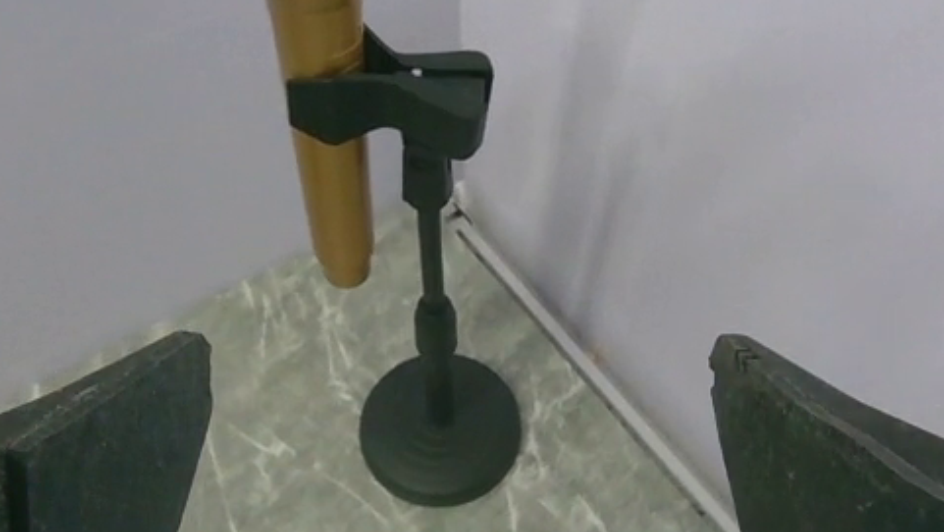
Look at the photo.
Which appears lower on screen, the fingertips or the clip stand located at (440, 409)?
The clip stand located at (440, 409) is lower in the image.
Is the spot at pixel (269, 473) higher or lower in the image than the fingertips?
In the image, the spot at pixel (269, 473) appears lower than the fingertips.
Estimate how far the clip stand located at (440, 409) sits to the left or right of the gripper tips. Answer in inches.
Just about 1.0 inches left.
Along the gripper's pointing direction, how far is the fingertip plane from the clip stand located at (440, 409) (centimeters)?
That'd be 19.4 centimeters.
